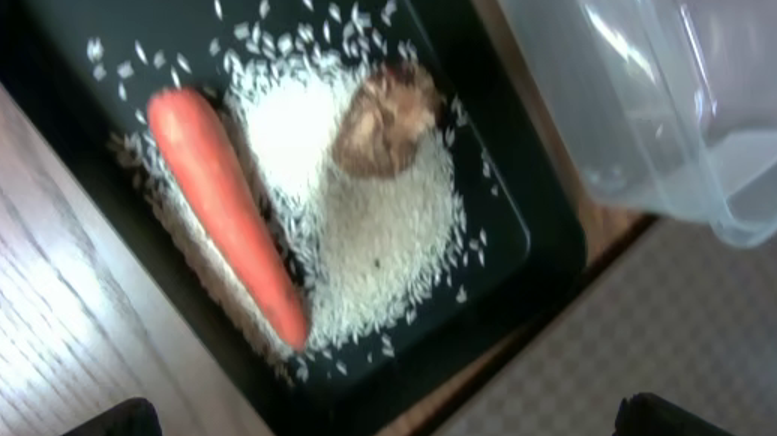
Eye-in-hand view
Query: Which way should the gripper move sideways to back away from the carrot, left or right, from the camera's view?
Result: right
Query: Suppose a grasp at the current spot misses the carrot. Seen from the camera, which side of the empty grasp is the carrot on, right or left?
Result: left
